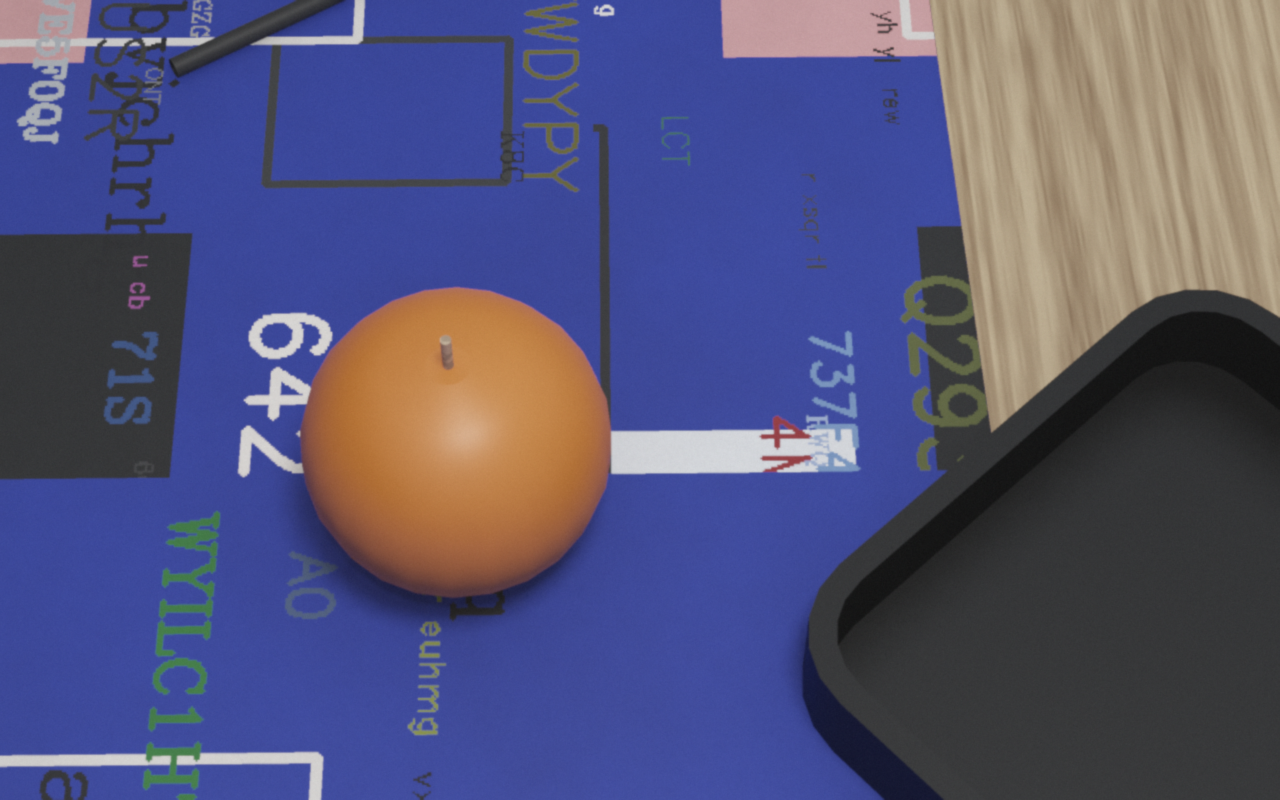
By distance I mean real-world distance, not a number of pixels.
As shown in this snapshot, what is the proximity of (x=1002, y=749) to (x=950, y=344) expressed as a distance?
0.113 meters

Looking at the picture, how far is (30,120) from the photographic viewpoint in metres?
0.702

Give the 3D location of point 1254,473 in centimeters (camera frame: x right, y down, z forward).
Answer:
(14.9, 1.8, 64.1)

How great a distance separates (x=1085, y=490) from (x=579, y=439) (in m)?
0.131

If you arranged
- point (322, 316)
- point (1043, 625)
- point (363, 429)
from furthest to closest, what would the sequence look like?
point (322, 316) → point (1043, 625) → point (363, 429)

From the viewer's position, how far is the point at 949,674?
613 mm

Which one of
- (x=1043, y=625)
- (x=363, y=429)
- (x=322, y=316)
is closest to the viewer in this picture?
(x=363, y=429)

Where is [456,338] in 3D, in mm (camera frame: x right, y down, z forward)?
(-41, -14, 588)

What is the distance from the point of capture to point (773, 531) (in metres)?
0.637

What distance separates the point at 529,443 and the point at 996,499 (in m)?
0.124

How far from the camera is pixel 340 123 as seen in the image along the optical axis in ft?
2.303

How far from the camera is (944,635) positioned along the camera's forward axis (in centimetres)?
61.8

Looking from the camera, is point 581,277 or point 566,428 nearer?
point 566,428

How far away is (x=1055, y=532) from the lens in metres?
0.633

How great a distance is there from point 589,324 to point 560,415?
8.5cm

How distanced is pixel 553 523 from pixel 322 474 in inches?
2.08

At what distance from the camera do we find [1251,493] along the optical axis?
638 millimetres

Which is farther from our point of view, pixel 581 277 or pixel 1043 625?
pixel 581 277

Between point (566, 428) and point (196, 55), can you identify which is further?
point (196, 55)

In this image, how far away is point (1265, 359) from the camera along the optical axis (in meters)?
0.642

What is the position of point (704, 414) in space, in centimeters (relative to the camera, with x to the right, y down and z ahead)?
(1.6, 0.4, 65.4)

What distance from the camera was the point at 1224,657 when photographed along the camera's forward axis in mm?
615

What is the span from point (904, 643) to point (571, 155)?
166 millimetres
